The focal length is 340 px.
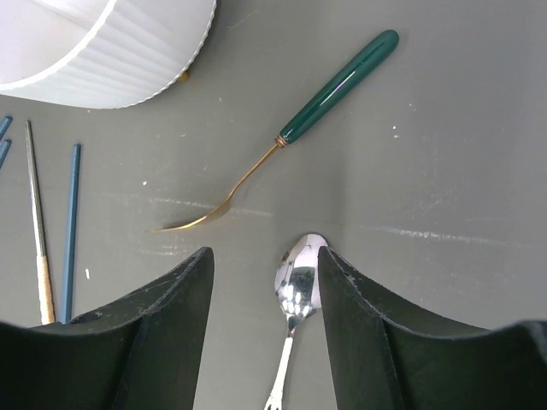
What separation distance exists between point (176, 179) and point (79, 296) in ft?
0.427

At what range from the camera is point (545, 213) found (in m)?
0.183

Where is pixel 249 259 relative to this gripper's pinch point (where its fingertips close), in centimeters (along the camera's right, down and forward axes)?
(-1.2, 1.5, 7.8)

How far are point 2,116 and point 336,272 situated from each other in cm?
28.7

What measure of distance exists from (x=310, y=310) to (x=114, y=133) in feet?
0.602

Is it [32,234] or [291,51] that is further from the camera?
[32,234]

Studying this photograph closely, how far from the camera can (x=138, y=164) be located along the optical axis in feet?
0.772

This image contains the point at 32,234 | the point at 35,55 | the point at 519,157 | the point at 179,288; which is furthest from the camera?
the point at 32,234

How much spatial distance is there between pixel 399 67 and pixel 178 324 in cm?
17.8

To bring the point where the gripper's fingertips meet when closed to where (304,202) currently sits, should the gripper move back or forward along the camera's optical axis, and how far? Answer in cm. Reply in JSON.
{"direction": "forward", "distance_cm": 6.4}

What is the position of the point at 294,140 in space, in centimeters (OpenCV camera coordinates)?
(1.3, -4.0, 20.1)

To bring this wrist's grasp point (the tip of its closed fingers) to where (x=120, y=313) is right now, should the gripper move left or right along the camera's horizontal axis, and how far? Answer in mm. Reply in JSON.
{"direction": "left", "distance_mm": 31}

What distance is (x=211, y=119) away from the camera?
219mm

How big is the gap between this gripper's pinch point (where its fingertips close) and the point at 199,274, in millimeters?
39

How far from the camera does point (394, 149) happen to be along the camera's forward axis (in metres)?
0.196

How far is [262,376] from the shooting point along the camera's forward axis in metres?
0.237

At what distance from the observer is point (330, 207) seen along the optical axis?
0.688ft

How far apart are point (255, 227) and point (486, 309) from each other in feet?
0.490

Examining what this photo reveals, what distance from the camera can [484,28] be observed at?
0.583 feet

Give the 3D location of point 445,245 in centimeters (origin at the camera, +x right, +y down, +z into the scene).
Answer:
(10.2, 2.2, 19.7)

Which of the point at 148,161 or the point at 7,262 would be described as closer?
the point at 148,161

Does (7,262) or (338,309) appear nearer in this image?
(338,309)

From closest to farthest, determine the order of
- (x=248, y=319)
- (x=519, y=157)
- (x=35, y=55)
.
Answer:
(x=35, y=55), (x=519, y=157), (x=248, y=319)

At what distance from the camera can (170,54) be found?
6.73 inches

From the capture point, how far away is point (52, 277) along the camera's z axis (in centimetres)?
26.7

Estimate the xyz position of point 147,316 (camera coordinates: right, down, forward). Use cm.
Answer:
(-2.8, 2.4, 7.4)

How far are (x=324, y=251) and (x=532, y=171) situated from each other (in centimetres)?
13.4
